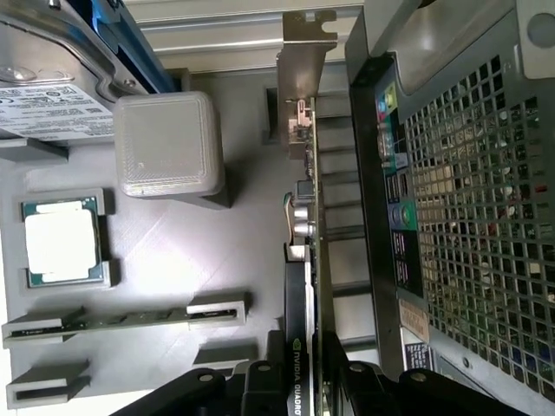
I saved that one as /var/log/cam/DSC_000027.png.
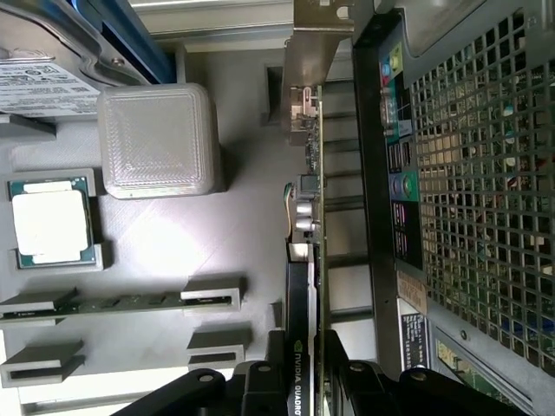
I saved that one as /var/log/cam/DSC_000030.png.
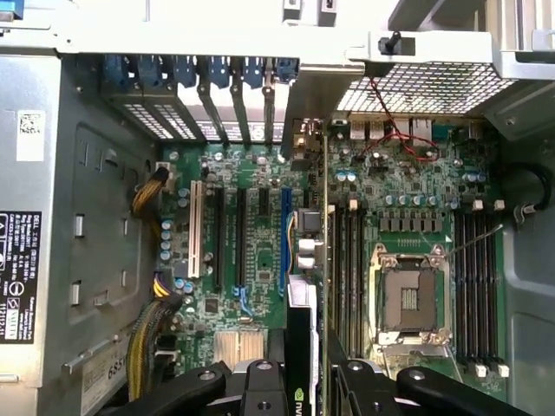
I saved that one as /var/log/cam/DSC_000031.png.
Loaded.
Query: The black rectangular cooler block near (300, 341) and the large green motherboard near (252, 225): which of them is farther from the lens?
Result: the large green motherboard
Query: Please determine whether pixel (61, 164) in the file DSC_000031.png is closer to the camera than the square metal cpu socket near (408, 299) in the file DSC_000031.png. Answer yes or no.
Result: yes
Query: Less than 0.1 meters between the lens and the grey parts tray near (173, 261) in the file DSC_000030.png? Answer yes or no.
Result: no
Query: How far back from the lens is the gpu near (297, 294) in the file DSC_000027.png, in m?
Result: 0.137 meters
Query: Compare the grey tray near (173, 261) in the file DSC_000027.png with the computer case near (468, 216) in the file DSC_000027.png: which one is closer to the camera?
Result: the computer case
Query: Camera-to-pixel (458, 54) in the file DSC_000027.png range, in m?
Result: 0.141 meters
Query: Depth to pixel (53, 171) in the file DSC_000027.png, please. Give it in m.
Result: 0.227 meters
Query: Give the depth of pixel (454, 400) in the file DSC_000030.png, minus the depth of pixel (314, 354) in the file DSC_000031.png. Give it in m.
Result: -0.030 meters
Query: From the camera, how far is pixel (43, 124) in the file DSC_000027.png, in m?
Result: 0.172 meters
